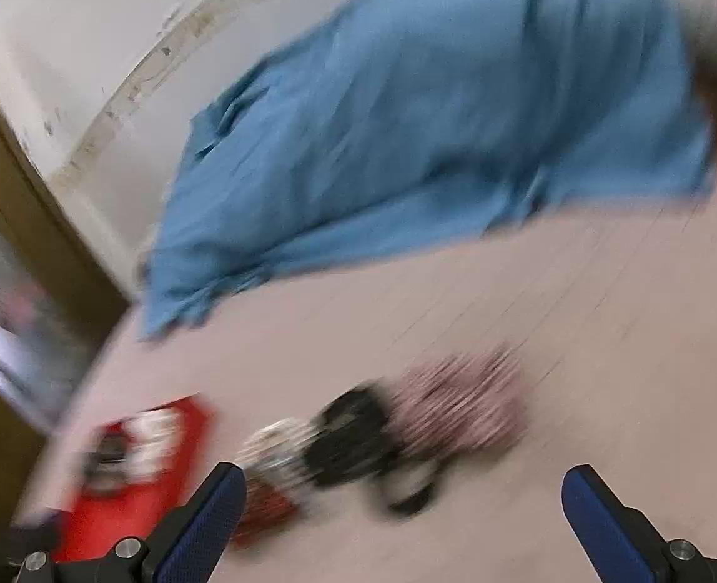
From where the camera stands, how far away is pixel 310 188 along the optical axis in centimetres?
52.1

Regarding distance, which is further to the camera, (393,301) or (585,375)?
(393,301)

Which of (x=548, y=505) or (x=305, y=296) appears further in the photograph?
(x=305, y=296)

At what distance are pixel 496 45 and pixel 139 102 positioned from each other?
956mm

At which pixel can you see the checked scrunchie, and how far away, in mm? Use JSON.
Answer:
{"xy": [460, 403], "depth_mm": 221}

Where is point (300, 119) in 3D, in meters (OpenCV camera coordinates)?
(-0.085, -0.243, 0.498)

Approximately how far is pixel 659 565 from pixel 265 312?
512mm

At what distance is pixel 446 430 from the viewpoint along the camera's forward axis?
215 millimetres

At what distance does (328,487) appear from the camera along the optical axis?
24.8 cm

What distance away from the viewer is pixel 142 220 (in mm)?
1135

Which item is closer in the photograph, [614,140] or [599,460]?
[599,460]

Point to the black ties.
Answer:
(353, 442)

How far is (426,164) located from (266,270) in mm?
309

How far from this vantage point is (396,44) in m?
0.402

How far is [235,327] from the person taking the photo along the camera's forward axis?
20.94 inches

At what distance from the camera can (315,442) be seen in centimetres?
27.1

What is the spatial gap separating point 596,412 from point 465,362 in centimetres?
10.2

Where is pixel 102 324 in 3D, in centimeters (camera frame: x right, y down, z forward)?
(-91.9, 7.5, 115.1)

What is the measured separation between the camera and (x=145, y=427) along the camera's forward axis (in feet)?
1.144
